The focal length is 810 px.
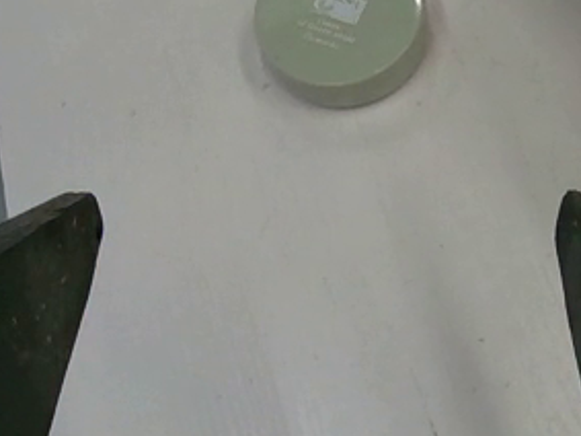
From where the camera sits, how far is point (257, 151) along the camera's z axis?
0.366 meters

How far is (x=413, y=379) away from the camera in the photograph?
320 millimetres

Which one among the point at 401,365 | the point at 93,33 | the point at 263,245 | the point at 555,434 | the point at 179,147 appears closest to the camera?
the point at 555,434

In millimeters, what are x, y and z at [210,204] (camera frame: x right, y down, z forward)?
(-35, -7, 364)

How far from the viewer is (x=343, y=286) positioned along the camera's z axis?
0.338m

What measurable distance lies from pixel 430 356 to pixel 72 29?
0.241 meters

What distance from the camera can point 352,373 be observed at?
1.074 feet

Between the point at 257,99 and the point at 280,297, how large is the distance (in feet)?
0.305

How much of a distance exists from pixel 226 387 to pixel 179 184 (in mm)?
93

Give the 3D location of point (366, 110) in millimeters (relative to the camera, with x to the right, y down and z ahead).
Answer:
(34, -49, 358)

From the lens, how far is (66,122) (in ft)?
1.297

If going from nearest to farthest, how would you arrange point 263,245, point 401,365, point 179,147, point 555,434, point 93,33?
point 555,434, point 401,365, point 263,245, point 179,147, point 93,33

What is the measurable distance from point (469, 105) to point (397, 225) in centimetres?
6.2

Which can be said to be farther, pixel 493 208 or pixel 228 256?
pixel 228 256

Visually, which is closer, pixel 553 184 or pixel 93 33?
pixel 553 184

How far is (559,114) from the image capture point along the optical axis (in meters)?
0.335

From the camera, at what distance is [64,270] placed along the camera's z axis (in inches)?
5.56

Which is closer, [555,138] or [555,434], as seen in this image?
[555,434]

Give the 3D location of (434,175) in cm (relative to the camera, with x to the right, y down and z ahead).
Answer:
(6.2, -1.8, 34.1)

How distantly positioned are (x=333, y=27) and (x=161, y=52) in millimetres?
97

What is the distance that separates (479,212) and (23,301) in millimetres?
239

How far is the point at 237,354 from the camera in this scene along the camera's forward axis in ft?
1.120

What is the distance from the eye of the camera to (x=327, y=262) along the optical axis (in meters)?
0.343
